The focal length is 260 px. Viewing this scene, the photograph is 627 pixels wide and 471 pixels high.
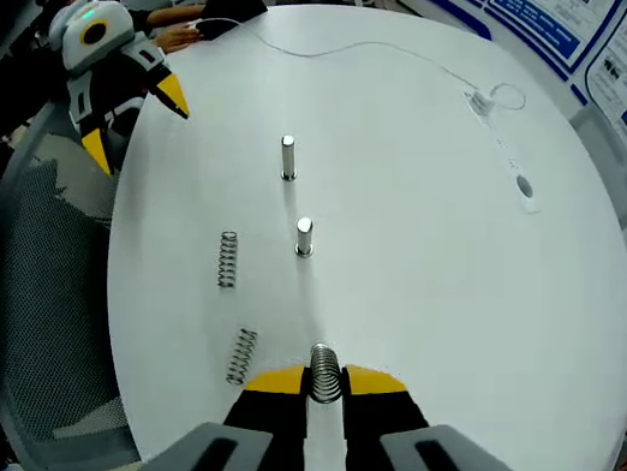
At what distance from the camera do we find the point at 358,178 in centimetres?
27.4

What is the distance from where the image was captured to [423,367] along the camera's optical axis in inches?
8.02

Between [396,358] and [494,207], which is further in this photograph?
[494,207]

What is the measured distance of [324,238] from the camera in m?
0.246

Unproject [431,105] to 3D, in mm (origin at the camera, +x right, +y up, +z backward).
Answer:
(188, 215, -341)

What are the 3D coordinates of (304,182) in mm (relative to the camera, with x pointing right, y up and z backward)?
(-10, 57, -269)

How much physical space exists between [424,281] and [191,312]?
0.755 ft

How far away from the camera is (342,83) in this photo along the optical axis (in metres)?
0.341

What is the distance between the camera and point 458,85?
0.380 metres

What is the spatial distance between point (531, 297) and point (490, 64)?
669 millimetres

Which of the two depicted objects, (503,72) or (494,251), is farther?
(503,72)

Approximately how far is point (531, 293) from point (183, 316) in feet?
1.348

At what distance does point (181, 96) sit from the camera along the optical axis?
17.7 centimetres

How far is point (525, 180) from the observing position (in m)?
0.304

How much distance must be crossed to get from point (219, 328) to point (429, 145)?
0.332 meters

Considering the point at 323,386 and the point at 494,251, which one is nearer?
the point at 323,386

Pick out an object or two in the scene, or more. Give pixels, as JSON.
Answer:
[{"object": "mesh chair", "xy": [47, 312]}]

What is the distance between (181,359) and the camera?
0.640 ft
